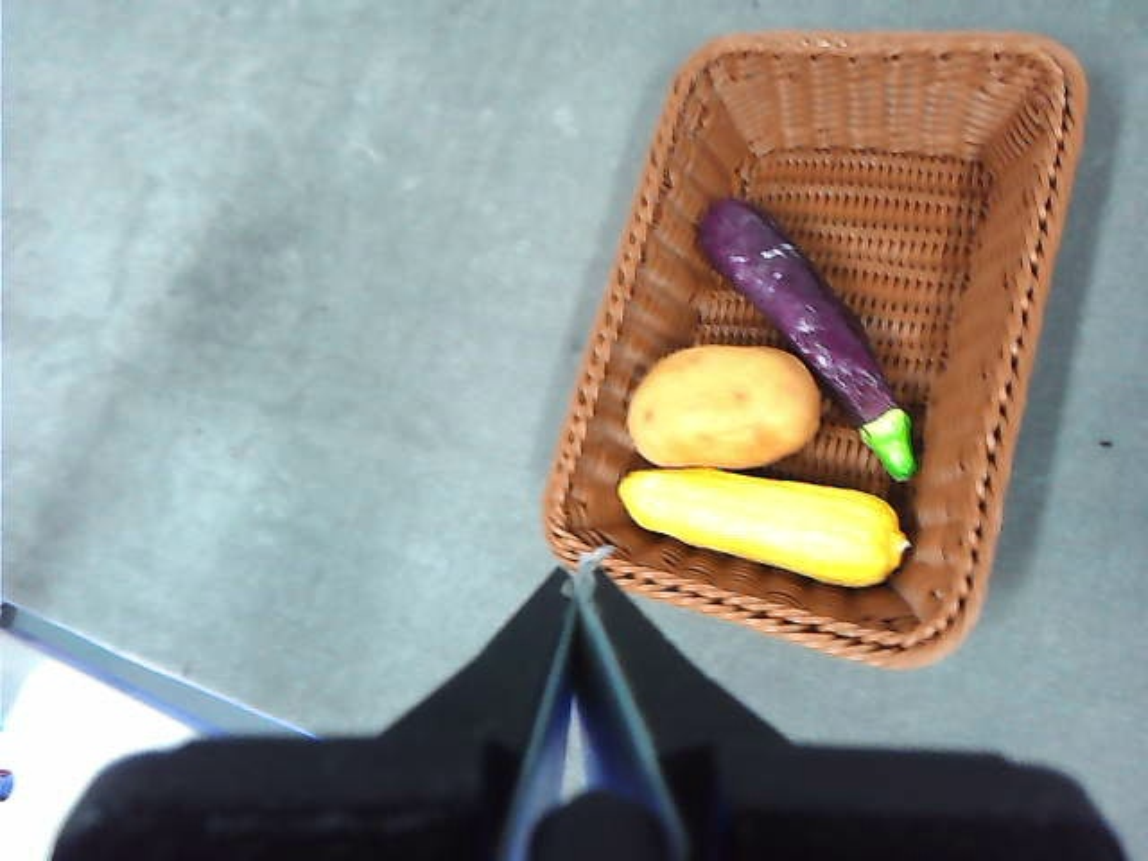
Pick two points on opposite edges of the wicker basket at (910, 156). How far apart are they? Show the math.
True size ≈ 19.6 cm
Opposite edges: (612, 277), (1032, 366)
Apparent size = √((1032 - 612)² + (366 - 277)²) = 429 px
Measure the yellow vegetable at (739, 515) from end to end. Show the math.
True size ≈ 13.3 cm
Opposite edges: (620, 492), (903, 548)
Apparent size = √((903 - 620)² + (548 - 492)²) = 288 px
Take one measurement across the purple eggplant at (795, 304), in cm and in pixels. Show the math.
True size ≈ 15.5 cm
Opposite edges: (712, 205), (910, 439)
Apparent size = √((910 - 712)² + (439 - 205)²) = 307 px
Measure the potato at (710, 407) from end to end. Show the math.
True size ≈ 8.9 cm
Opposite edges: (630, 407), (820, 407)
Apparent size = 820 - 630 = 190 px
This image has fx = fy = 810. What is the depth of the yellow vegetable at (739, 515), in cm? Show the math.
Distance = focal length × true size / apparent size = 810 × 13.3 / 288 = 37.4 cm
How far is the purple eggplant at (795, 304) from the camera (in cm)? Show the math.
Distance = focal length × true size / apparent size = 810 × 15.5 / 307 = 40.9 cm
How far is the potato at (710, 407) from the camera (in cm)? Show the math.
Distance = focal length × true size / apparent size = 810 × 8.9 / 190 = 37.9 cm
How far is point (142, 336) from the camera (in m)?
0.608
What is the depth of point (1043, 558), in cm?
37.3
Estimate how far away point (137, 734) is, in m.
0.514
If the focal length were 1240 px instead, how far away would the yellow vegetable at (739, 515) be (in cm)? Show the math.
Distance = focal length × true size / apparent size = 1240 × 13.3 / 288 = 57.3 cm
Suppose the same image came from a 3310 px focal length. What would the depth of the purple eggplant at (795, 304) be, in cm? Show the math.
Distance = focal length × true size / apparent size = 3310 × 15.5 / 307 = 167.1 cm
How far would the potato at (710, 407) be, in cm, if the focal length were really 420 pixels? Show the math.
Distance = focal length × true size / apparent size = 420 × 8.9 / 190 = 19.7 cm
